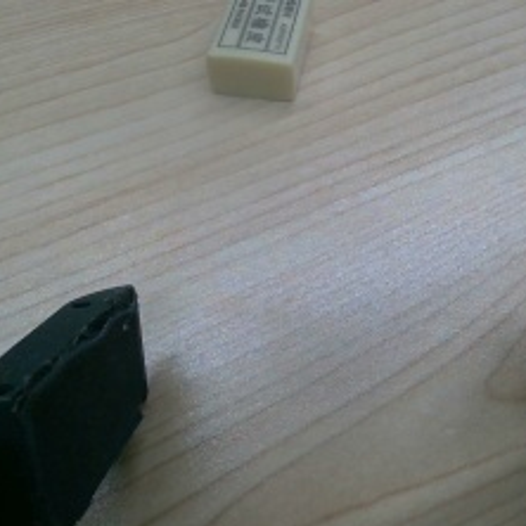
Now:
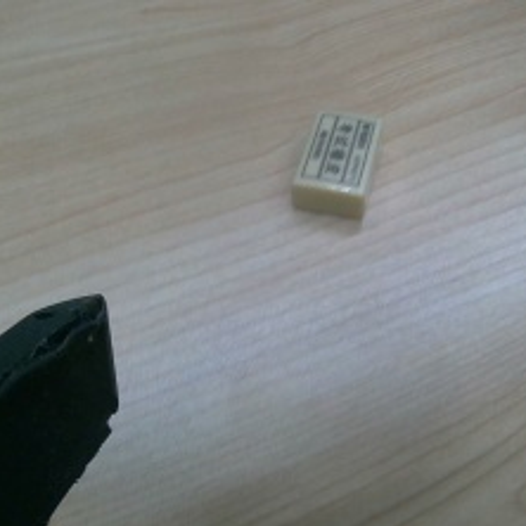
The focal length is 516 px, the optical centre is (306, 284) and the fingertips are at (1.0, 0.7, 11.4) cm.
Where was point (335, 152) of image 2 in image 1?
[257, 21]
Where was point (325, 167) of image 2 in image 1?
[246, 36]
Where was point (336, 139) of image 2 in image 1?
[258, 8]
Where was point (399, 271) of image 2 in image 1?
[337, 152]
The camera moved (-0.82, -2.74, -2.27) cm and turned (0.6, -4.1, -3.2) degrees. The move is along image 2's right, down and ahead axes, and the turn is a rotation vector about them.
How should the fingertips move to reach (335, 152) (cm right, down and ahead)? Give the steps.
Match in image 1: (257, 21)
Lens distortion: small
Corrected for the turn = (257, 21) rotated by (-0.6, 4.1, 3.2) degrees = (309, 27)
Shift in y = 27 - 152 = -125 px
Pixels from centre = 27 - 284 = -257 px
Depth = (focal length × move down - pixels from centre × move ahead) / shift = (516 × (-2.74) - (-257) × (-2.27)) / (-125) = (-1413.84 - 583.39) / (-125) = -1997.23 / (-125) = 16.0 cm
Right of the camera = (x - centre x) × depth / focal length = (335 - 306) × 16.0 / 516 = 0.9 cm
Down from the camera = (y - centre y) × depth / focal length = (152 - 284) × 16.0 / 516 = -4.1 cm
Offset = (right, down, depth) - fingertips = (0.9, -4.1, 16.0) - (1.0, 0.7, 11.4) = (-0.1, -4.8, 4.6) cm
Is that point where the fingertips would close? no
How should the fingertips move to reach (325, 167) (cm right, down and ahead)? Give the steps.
Match in image 1: (246, 36)
Lens distortion: small
Corrected for the turn = (246, 36) rotated by (-0.6, 4.1, 3.2) degrees = (297, 42)
Shift in y = 42 - 167 = -125 px
Pixels from centre = 42 - 284 = -242 px
Depth = (focal length × move down - pixels from centre × move ahead) / shift = (516 × (-2.74) - (-242) × (-2.27)) / (-125) = (-1413.84 - 549.34) / (-125) = -1963.18 / (-125) = 15.7 cm
Right of the camera = (x - centre x) × depth / focal length = (325 - 306) × 15.7 / 516 = 0.6 cm
Down from the camera = (y - centre y) × depth / focal length = (167 - 284) × 15.7 / 516 = -3.6 cm
Offset = (right, down, depth) - fingertips = (0.6, -3.6, 15.7) - (1.0, 0.7, 11.4) = (-0.4, -4.3, 4.3) cm
Is that point where the fingertips would close? no
